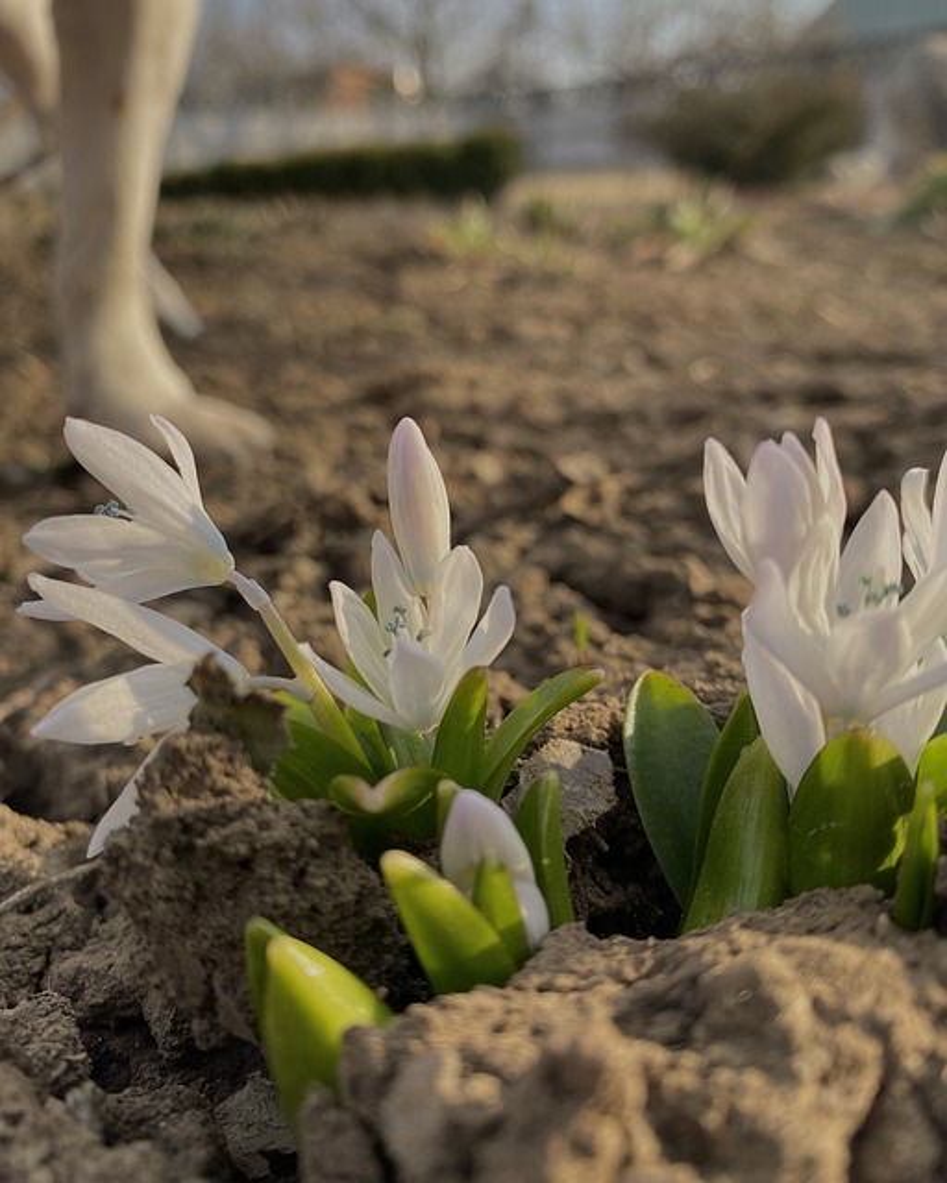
camera-to-flower cluster at <376, 634> distance (metres)	0.216
the white flower at <415, 605> span (metres)	0.033
the green leaf at <668, 769> width (real) (metres)	0.009
the sunlit petal at <119, 620> end-to-end length (metres)	0.021
